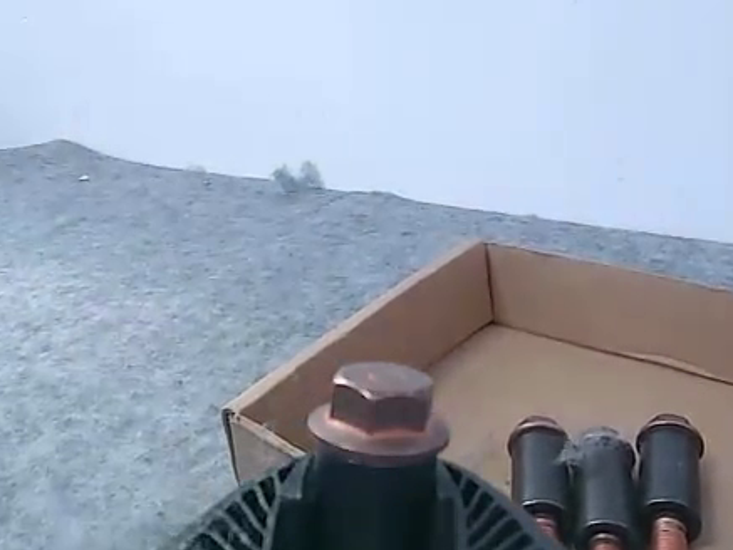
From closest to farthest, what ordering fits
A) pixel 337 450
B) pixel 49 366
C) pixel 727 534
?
pixel 337 450, pixel 727 534, pixel 49 366

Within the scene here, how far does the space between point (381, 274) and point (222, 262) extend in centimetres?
9.3

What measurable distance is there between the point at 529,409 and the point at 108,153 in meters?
0.467

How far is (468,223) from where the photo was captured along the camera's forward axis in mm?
446

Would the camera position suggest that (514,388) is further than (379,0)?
No

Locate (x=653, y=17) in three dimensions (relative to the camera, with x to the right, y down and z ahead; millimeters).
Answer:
(141, -126, 371)

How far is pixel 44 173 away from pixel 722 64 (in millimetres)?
486

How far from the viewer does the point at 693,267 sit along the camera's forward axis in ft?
1.213

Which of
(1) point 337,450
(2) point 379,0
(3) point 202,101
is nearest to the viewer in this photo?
(1) point 337,450

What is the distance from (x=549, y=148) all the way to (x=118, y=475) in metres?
0.286

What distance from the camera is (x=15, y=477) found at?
0.266m

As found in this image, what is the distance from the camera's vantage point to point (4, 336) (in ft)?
1.195

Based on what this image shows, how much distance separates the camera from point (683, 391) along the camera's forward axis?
0.273 metres

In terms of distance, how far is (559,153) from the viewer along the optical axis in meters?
0.424

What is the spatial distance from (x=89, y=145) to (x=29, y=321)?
292 mm

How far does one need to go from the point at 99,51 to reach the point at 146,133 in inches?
2.56

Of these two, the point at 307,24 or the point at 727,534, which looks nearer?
the point at 727,534

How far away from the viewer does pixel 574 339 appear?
1.009ft

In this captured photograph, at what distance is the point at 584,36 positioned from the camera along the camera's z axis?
392 mm

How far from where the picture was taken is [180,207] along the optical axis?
51.2cm

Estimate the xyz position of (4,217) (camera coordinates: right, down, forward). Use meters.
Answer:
(-0.238, -0.037, 0.522)

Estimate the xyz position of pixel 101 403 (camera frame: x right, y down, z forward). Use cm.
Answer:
(-10.4, 5.1, 30.3)

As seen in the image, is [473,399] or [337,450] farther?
[473,399]
